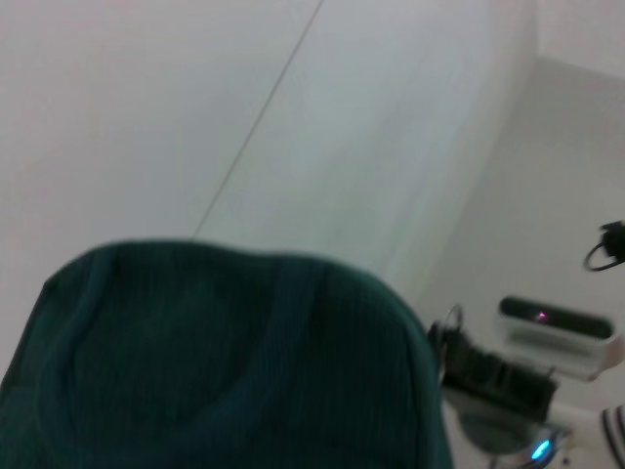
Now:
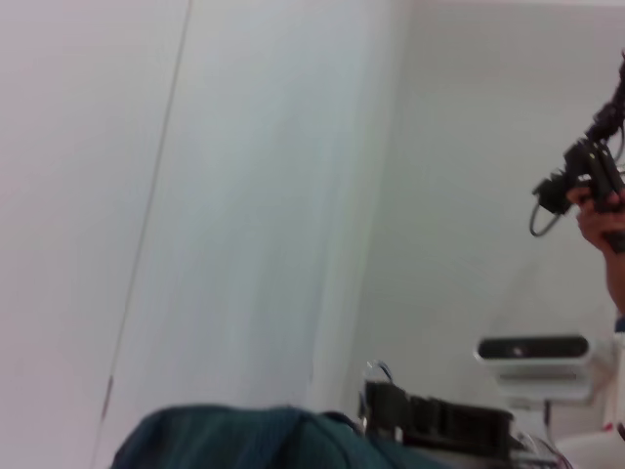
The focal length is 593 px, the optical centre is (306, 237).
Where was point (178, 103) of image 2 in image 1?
[297, 64]
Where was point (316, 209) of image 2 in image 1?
[393, 212]
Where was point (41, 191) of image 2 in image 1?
[162, 98]
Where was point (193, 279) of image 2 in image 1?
[263, 230]
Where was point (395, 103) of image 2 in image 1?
[499, 139]
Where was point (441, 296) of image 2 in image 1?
[492, 338]
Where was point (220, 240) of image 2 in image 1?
[297, 204]
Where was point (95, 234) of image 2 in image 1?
[194, 154]
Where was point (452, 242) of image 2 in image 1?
[518, 289]
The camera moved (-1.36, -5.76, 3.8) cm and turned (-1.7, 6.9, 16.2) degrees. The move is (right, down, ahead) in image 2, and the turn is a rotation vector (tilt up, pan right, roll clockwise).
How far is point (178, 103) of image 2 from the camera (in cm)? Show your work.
In image 1: (297, 64)
Lens distortion: small
Corrected for the turn = (297, 64) rotated by (1.7, -6.9, -16.2) degrees = (174, 62)
Disparity in y = 62 - 103 = -41 px
Pixels from centre = 62 - 237 = -175 px
Depth = (focal length * move down - pixels from centre * move ahead) / disparity = (593 * (-5.76) - (-175) * 3.8) / (-41) = (-3415.68 - (-665)) / (-41) = -2750.68 / (-41) = 67.1 cm
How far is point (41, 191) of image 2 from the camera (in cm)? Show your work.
In image 1: (162, 98)
Lens distortion: small
Corrected for the turn = (162, 98) rotated by (1.7, -6.9, -16.2) degrees = (46, 132)
Disparity in y = 132 - 191 = -59 px
Pixels from centre = 132 - 237 = -105 px
Depth = (focal length * move down - pixels from centre * move ahead) / disparity = (593 * (-5.76) - (-105) * 3.8) / (-59) = (-3415.68 - (-399)) / (-59) = -3016.68 / (-59) = 51.1 cm
